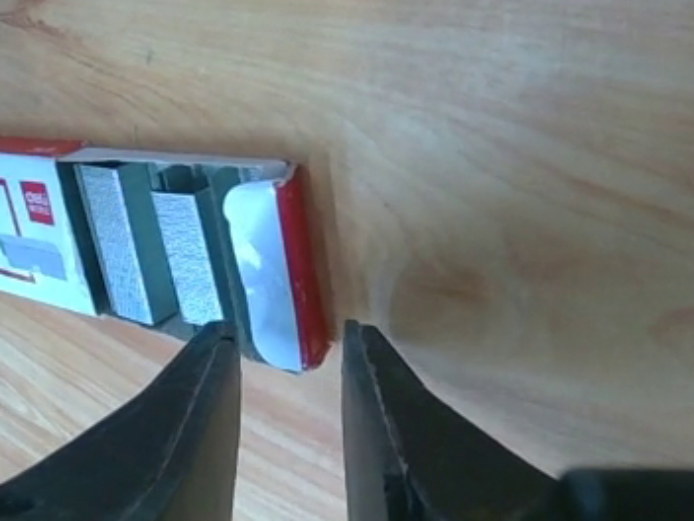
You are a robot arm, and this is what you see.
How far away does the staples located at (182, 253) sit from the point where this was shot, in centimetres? 16.5 cm
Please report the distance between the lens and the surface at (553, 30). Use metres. 0.113 m
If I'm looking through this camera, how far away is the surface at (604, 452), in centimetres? 13.6 cm
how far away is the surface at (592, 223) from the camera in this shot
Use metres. 0.121 m
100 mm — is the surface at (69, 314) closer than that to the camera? No
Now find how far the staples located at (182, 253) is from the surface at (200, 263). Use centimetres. 0.5 cm
